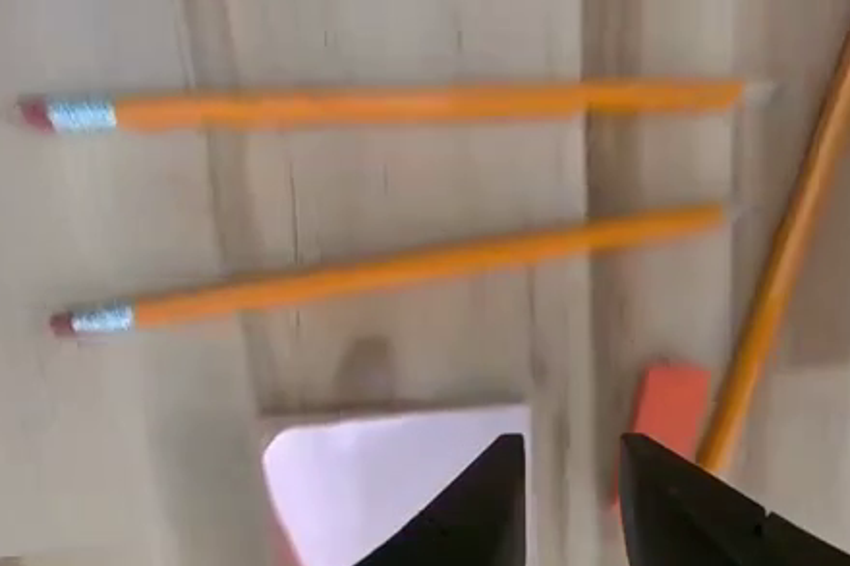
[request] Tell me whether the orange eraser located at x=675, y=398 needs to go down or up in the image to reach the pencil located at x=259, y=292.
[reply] up
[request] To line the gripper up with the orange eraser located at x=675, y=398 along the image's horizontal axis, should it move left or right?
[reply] right
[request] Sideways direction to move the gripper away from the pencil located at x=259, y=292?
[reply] right
